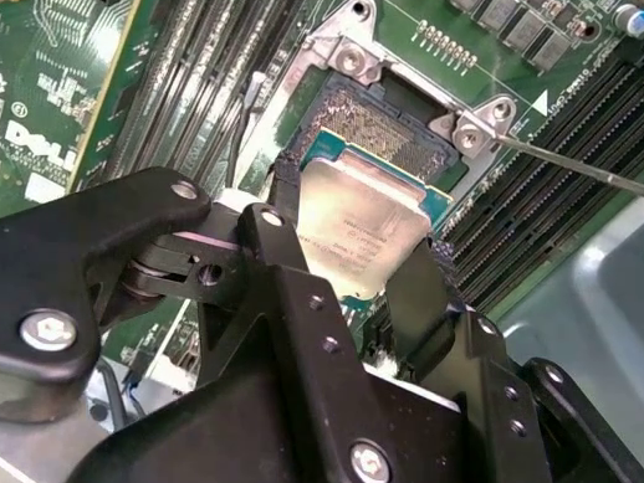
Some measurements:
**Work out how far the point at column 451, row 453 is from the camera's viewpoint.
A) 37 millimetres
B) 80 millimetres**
B

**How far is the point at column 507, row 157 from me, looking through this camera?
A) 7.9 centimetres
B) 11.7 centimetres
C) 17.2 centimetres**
C

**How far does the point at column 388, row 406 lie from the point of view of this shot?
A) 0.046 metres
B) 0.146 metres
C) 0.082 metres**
C

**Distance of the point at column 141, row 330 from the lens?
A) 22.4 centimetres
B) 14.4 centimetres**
A

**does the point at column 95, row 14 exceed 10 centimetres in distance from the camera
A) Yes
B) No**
A

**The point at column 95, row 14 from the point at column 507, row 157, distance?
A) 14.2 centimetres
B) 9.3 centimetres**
A

